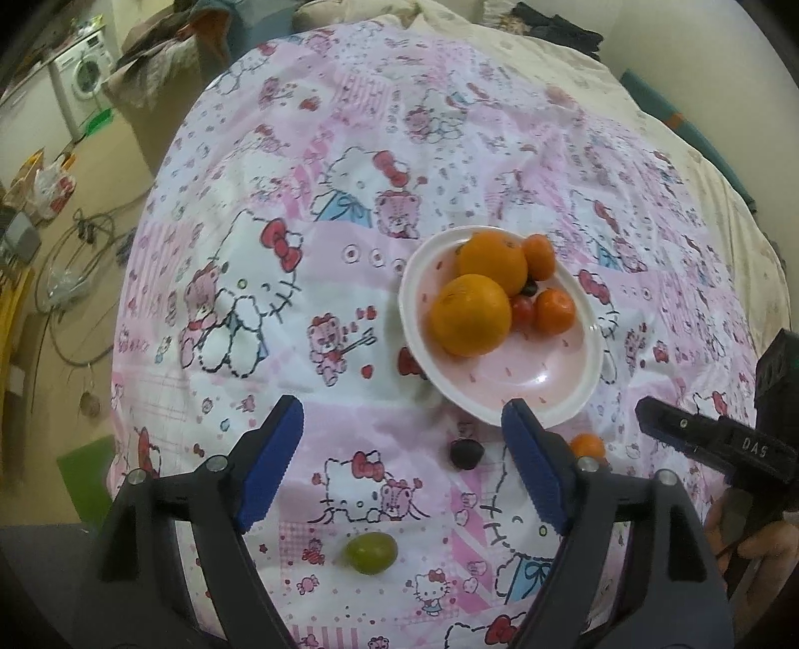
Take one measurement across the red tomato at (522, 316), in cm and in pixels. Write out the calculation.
Physical span ≈ 2.9 cm
Opposite edges: (521, 295), (523, 328)
Apparent span = √((523 - 521)² + (328 - 295)²) = 33 px
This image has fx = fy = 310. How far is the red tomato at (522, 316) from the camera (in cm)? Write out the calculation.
Depth = focal length × physical span / apparent span = 310 × 2.9 / 33 = 27.2 cm
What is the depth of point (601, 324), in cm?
27.6
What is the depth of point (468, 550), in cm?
17.2
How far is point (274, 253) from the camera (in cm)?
22.6
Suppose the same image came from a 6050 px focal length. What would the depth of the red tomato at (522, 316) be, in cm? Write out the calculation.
Depth = focal length × physical span / apparent span = 6050 × 2.9 / 33 = 531.7 cm
